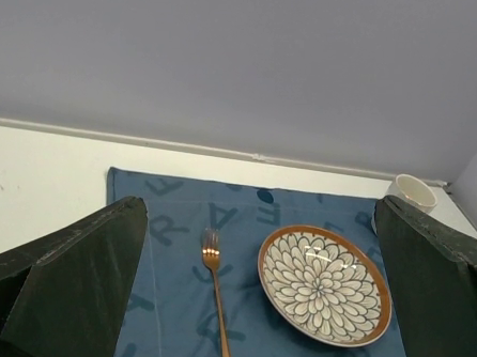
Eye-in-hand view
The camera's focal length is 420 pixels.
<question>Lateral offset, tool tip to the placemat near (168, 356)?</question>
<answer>113 millimeters to the left</answer>
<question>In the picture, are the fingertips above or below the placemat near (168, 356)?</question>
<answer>above</answer>
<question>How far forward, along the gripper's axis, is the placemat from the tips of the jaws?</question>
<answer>about 36 millimeters</answer>
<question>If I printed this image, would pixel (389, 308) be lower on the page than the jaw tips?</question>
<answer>yes</answer>
